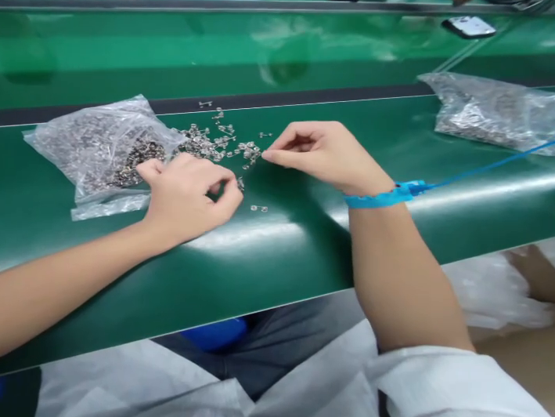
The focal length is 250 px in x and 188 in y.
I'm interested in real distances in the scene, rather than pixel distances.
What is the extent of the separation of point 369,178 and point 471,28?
2.523 ft

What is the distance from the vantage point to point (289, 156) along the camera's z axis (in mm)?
274

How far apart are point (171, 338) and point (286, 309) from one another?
0.208 metres

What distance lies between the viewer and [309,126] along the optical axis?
26.5 cm

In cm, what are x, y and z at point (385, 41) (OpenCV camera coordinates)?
(48.7, -102.5, 120.2)

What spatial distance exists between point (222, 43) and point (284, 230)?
38.43 inches

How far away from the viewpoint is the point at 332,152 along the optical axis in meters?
0.261

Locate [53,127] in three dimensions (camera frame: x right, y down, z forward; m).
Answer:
(-0.254, -0.123, 0.219)

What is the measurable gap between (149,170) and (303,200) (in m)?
0.230

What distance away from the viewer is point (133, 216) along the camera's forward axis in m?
0.264

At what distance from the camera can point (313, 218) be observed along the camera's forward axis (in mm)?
384

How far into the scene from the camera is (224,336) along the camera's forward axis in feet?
1.591

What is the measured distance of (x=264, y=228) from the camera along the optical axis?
0.324 m

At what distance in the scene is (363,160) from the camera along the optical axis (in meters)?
0.271

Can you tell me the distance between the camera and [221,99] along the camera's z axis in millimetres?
667

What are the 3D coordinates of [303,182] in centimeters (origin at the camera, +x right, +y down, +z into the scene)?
(3.7, -5.5, 40.2)

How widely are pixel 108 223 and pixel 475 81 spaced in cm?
73.8

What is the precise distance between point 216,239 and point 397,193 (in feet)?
0.633
